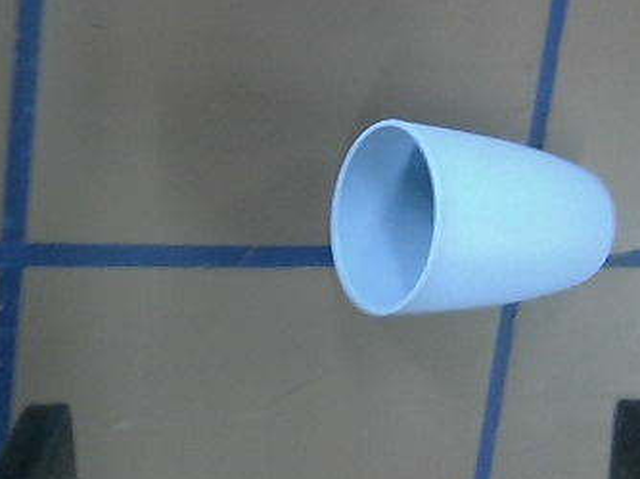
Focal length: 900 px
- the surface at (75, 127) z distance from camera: 34.6 cm
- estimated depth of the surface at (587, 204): 38.4 cm
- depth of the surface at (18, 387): 36.0 cm
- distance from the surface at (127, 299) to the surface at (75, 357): 3.1 cm
